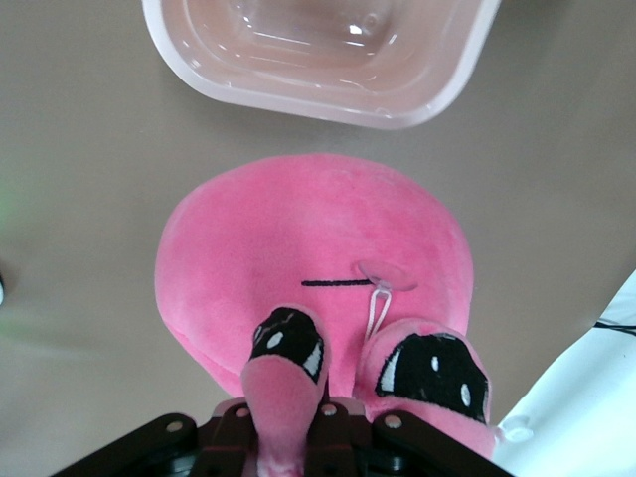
Query: I need to know: is the spot at pixel [386, 42] nearer the camera than the spot at pixel [599, 237] is? (Y/N)
Result: Y
Query: How far does the camera sit from the spot at pixel [34, 211], in centimeters?
Result: 50.4cm
Query: camera to the spot at pixel [335, 359] distance pls
In centimeters, please.
Result: 16.8cm
Query: Need depth of the spot at pixel [590, 388] from the camera. In centimeters, please.
Result: 76.4cm
Query: How far away from the viewer does the spot at pixel [439, 190] sit, in centimeters?
Result: 50.0cm
Query: Work out how far the spot at pixel [411, 105] is from the camera's viewpoint. In centimeters, please.
Result: 30.5cm
